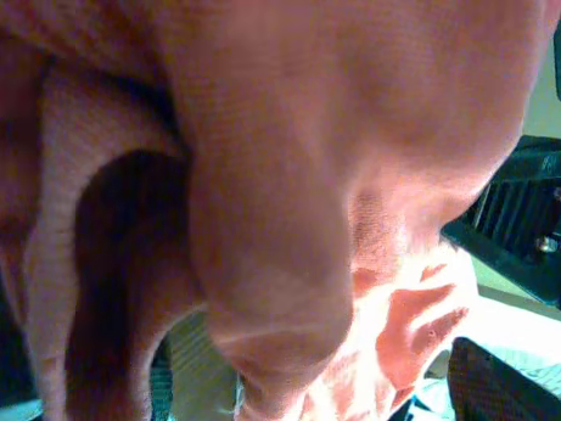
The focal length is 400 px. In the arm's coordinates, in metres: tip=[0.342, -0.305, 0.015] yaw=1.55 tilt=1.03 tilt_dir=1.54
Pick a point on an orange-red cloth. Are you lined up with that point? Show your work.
Orange-red cloth: at (284, 183)
Where the gripper would land, going straight down: (306, 359)
Offset right in the image ≈ -0.006 m
Offset up in the image ≈ 0.048 m
Image right, in the arm's axes = (cos(yaw), sin(yaw)) = (cos(1.55), sin(1.55)) = (0.021, 1.000)
Image up, in the arm's axes = (-sin(yaw), cos(yaw)) = (-1.000, 0.021)
Move = offset right × image right + offset up × image up = -0.006 × (0.021, 1.000) + 0.048 × (-1.000, 0.021) = (-0.048, -0.005) m
New position = tip + move = (0.342, -0.305) + (-0.048, -0.005) = (0.294, -0.310) m
Length of the move = √((-0.048)² + (-0.005)²) = 0.048 m
Lined up (within 0.02 m)? 0.048 ≥ 0.02, so no
